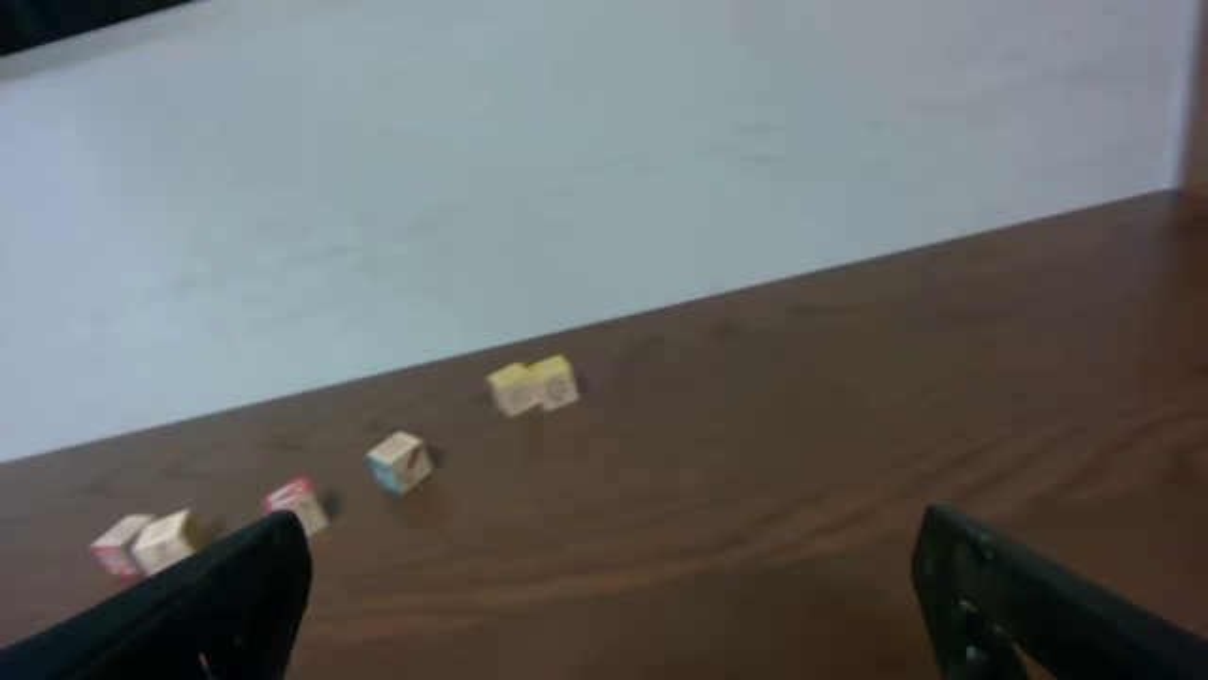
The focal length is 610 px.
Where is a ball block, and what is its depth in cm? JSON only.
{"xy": [299, 488], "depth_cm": 42.8}
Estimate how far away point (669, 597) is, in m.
0.311
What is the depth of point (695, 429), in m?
0.428
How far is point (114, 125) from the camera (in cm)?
53.6
